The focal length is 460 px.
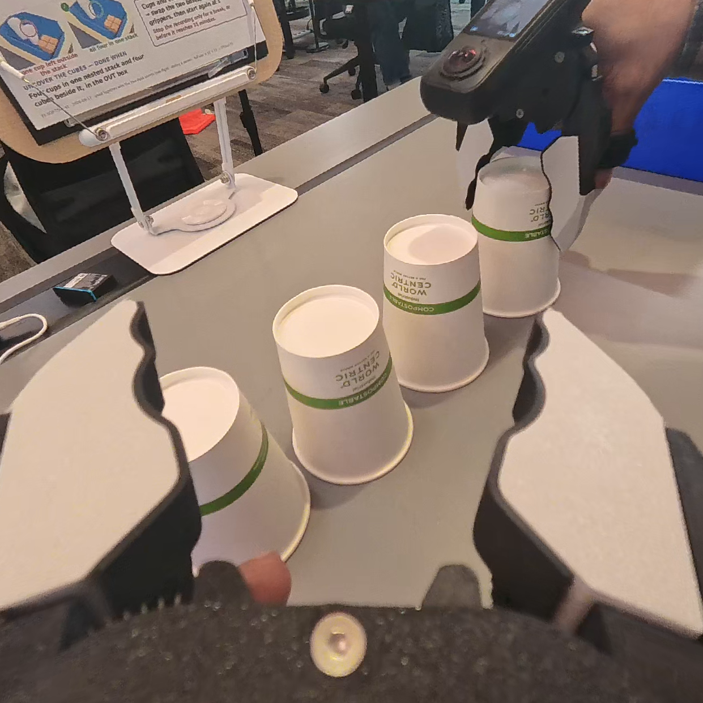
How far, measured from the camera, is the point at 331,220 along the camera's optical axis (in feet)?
1.848

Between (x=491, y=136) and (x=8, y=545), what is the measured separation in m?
0.365

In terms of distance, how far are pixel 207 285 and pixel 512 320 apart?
12.63 inches

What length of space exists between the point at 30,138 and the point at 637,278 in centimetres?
56.8

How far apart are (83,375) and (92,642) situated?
5.5 cm

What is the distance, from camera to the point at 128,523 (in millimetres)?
65

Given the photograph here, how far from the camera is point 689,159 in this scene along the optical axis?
49.0cm

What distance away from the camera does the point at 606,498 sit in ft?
0.236

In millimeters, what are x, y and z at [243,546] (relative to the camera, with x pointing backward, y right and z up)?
(-257, -60, -107)

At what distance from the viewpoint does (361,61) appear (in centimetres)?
251.4

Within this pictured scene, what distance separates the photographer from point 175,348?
17.15 inches

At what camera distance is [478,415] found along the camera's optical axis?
33.5 centimetres

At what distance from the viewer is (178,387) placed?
24.4 cm

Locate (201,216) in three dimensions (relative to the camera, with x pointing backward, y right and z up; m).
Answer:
(-0.602, -0.203, 0.184)

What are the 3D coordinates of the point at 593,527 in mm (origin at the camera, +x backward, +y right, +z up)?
(-68, 35, -25)

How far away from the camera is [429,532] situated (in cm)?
28.3
